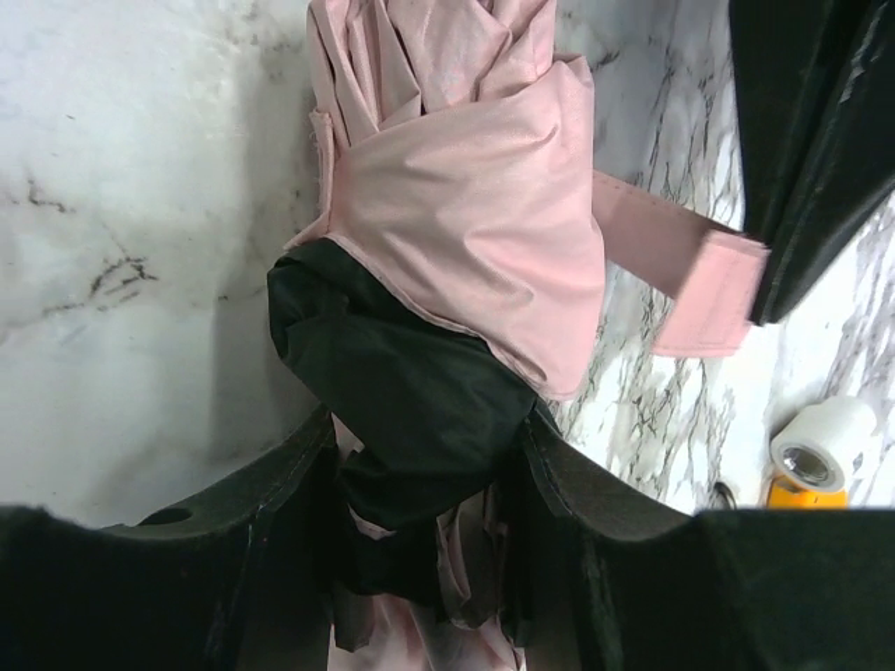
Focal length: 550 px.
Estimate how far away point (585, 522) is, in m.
0.065
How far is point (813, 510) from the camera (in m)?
0.033
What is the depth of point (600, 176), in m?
0.146
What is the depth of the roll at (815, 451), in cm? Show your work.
Physical size: about 5.4 cm
Edges: (797, 486), (844, 397)
Apparent size = sqrt((844 - 797)^2 + (486 - 397)^2) = 101 px
Distance from the camera = focal length * physical size / apparent size = 550 * 5.4 / 101 = 29.4 cm
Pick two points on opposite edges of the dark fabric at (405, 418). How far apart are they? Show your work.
Physical size: about 5.4 cm
Edges: (272, 329), (493, 477)
Apparent size = sqrt((493 - 272)^2 + (477 - 329)^2) = 266 px
